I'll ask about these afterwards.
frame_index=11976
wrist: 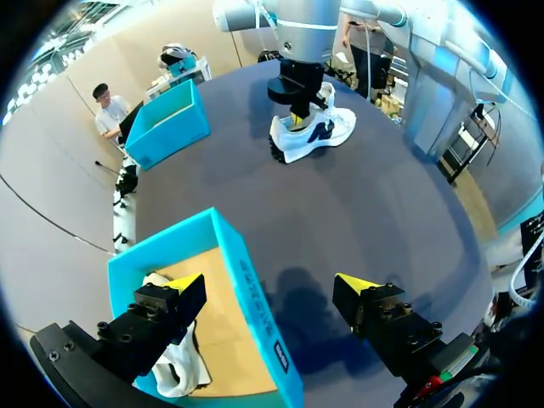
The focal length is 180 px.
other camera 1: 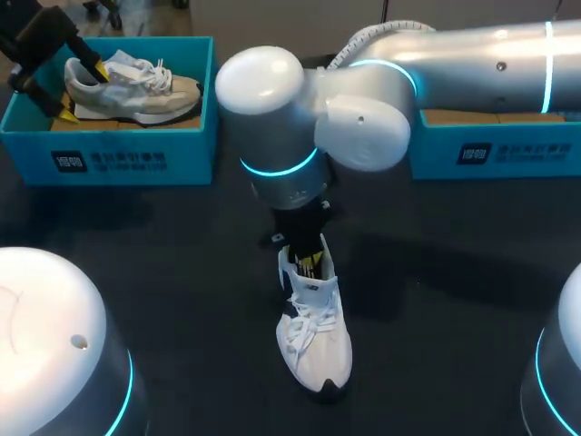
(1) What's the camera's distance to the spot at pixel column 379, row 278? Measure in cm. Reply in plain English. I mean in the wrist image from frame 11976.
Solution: It's about 30.5 cm away.
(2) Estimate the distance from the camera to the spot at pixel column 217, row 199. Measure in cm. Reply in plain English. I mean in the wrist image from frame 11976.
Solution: Maybe 45.3 cm.
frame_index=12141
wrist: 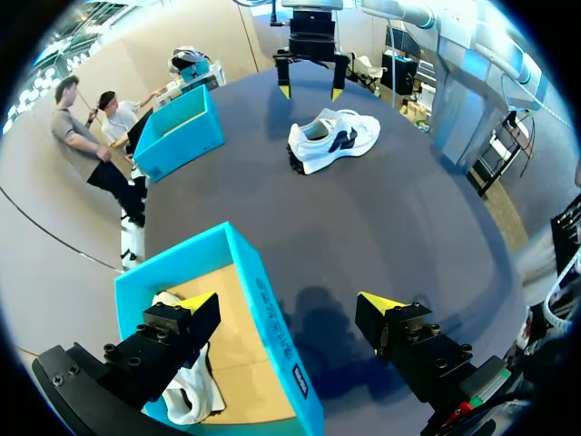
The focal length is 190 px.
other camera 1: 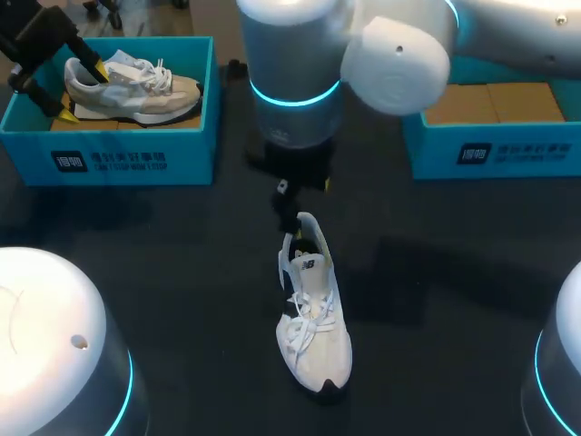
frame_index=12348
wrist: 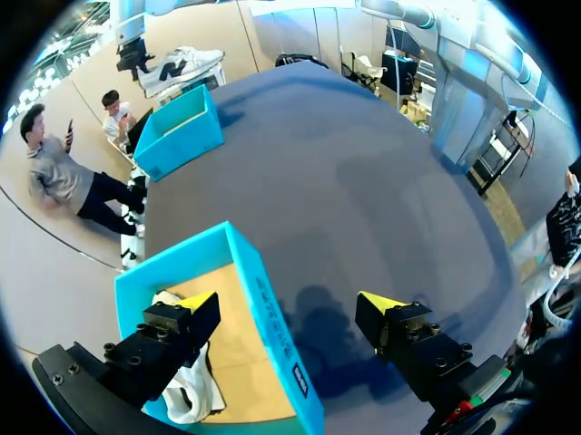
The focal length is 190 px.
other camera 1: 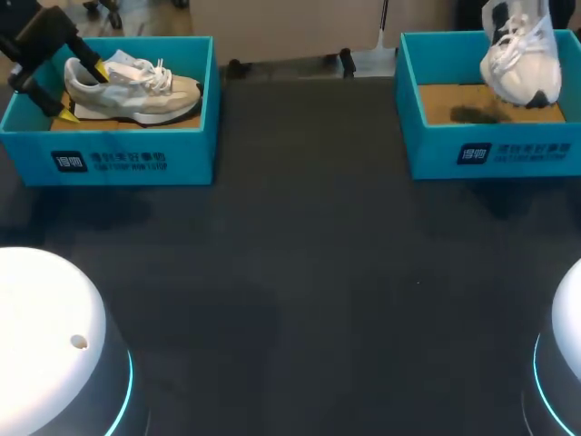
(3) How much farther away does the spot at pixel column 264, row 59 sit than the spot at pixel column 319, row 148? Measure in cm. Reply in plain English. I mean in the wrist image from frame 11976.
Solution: Looks like 91.8 cm.
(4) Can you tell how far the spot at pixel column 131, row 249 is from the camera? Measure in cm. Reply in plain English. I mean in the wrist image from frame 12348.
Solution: Maybe 143.0 cm.
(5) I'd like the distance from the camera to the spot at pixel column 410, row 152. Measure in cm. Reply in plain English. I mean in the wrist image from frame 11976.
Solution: Its depth is about 42.8 cm.
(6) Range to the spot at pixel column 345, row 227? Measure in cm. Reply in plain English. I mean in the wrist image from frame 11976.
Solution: The depth is 36.8 cm.
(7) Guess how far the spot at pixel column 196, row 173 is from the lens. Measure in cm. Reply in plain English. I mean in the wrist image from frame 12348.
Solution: The camera is 54.5 cm from the spot at pixel column 196, row 173.
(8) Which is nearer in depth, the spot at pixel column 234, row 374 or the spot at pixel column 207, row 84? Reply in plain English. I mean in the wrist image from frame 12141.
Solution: The spot at pixel column 234, row 374 is nearer the lens.
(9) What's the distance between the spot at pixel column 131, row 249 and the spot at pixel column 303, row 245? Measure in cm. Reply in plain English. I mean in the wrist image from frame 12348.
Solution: Estimated: 192.8 cm.
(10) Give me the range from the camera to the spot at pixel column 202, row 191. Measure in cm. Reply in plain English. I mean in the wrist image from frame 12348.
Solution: That's 50.3 cm.
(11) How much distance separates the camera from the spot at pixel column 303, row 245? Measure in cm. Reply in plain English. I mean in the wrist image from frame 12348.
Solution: I'd say 38.8 cm.
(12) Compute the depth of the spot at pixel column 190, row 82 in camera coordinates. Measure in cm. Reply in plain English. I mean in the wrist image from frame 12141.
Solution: Close to 141.9 cm.
